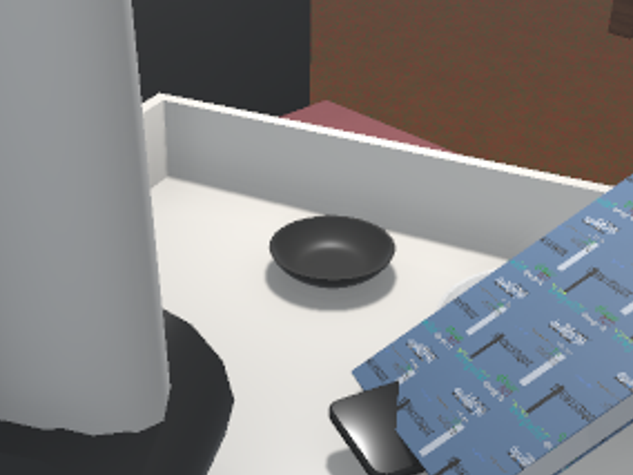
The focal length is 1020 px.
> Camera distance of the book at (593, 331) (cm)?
57.1 cm
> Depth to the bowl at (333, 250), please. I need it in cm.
81.1 cm
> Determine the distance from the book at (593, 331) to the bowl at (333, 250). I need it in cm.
28.1 cm
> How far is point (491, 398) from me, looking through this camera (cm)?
56.9 cm
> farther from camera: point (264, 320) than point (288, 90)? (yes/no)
no
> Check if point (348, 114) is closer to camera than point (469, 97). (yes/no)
yes
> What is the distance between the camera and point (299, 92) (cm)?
111.8 cm
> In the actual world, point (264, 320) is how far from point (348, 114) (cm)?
38.3 cm
